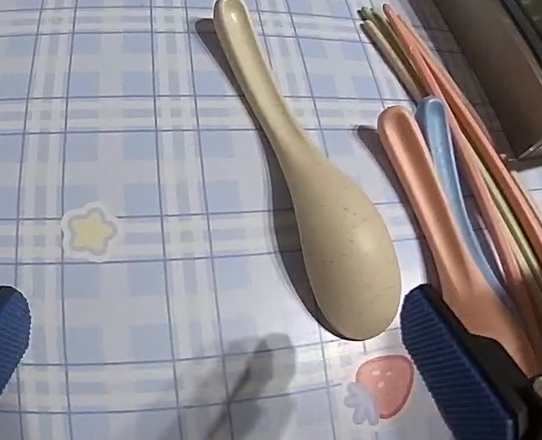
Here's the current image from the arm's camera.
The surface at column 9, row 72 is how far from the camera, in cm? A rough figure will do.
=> 16 centimetres.
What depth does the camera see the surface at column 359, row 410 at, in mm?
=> 155 millimetres.
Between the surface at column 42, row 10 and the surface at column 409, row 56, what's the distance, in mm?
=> 175 millimetres.
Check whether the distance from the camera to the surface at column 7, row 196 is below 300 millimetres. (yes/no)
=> Yes.
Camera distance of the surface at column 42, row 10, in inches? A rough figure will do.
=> 7 inches.
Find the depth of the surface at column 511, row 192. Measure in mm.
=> 197 millimetres.
